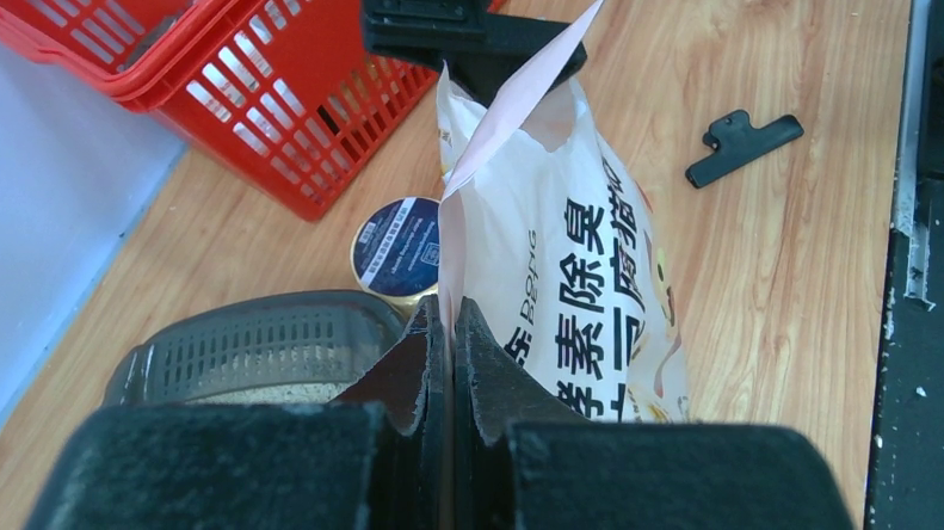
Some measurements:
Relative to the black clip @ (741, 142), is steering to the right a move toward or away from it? toward
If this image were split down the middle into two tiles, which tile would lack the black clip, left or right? left
